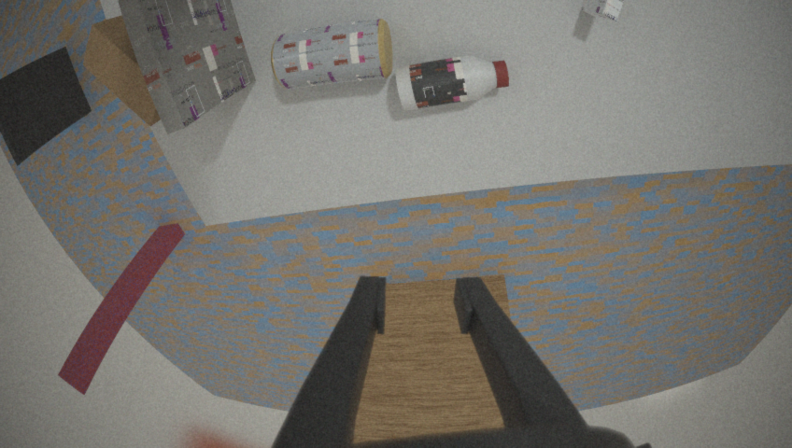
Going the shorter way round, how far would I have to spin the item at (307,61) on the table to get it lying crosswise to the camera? 5 degrees
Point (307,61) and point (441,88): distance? 13.9 centimeters
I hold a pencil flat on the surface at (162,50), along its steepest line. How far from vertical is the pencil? 0 degrees
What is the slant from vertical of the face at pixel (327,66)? 76 degrees
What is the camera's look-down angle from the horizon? 50 degrees
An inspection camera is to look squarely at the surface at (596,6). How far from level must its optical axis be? 0 degrees
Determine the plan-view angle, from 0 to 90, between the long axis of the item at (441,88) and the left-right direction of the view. 14 degrees
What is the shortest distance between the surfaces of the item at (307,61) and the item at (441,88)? 0.5 centimeters
